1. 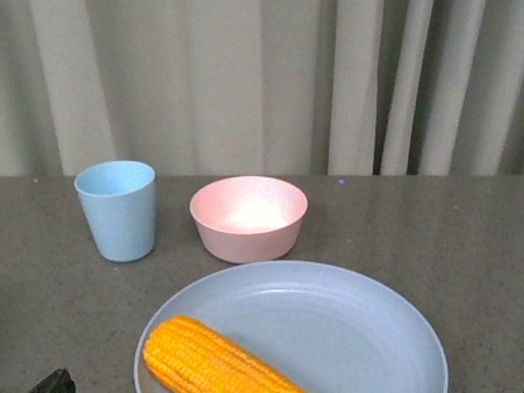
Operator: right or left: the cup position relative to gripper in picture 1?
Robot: left
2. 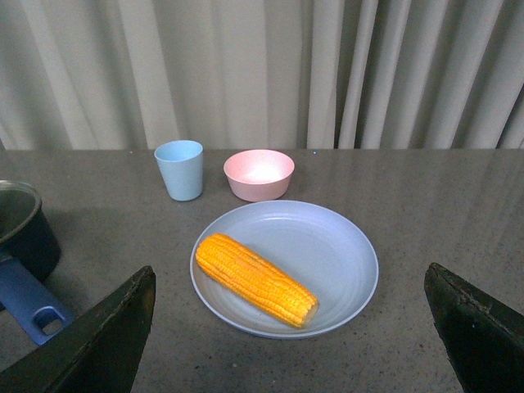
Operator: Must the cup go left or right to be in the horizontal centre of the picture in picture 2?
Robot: right
